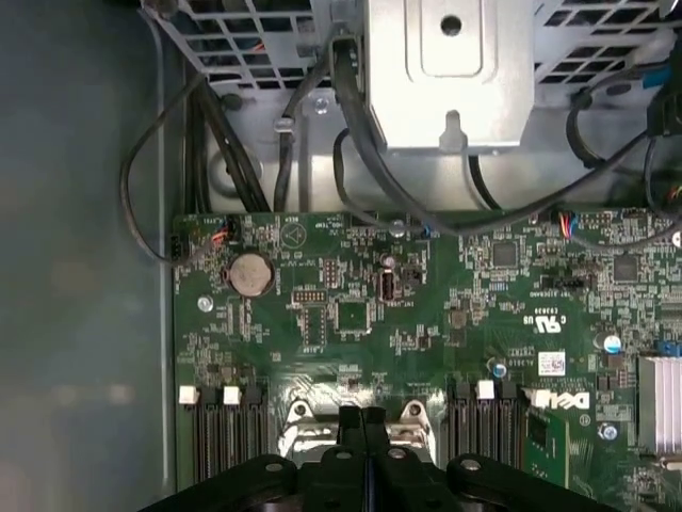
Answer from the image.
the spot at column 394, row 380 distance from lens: 205 mm
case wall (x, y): column 75, row 268
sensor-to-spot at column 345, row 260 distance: 206 mm
